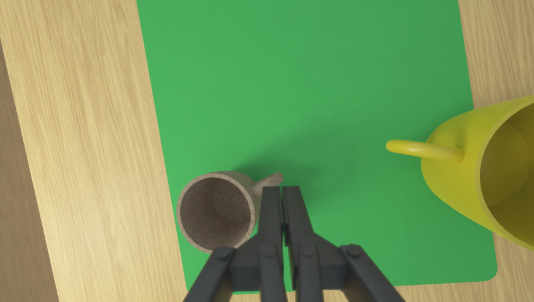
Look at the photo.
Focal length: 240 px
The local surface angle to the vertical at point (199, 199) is 7 degrees.
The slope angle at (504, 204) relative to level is 80 degrees.
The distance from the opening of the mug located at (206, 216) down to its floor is 5.6 centimeters.
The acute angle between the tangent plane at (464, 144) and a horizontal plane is 89 degrees.
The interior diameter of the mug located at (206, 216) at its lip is 6.3 centimeters.
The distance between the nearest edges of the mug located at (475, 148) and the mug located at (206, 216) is 8.8 centimeters.
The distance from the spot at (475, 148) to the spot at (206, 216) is 22.5 centimeters.
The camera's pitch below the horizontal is 80 degrees.
